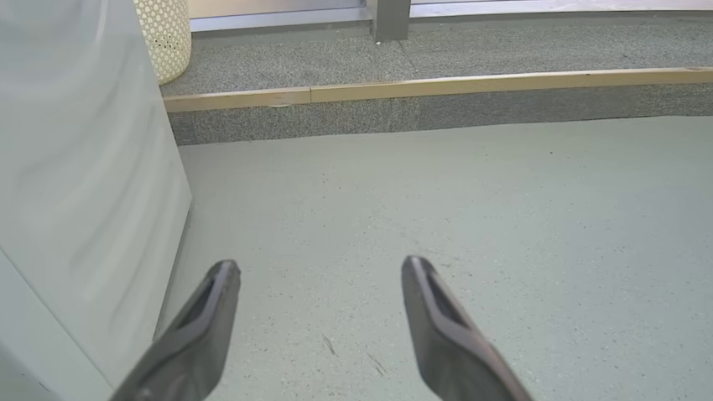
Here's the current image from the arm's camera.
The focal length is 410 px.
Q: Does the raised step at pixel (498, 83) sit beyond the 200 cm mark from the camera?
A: no
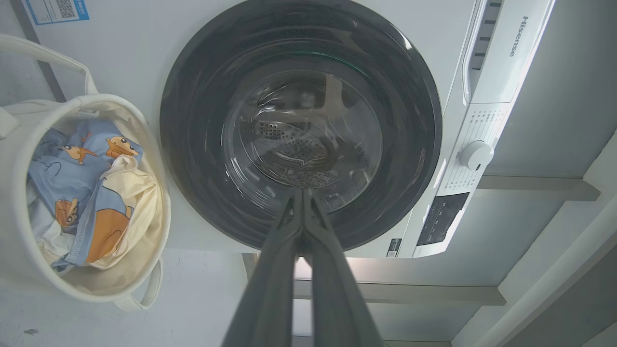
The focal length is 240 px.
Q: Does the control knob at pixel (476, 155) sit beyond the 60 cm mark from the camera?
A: no
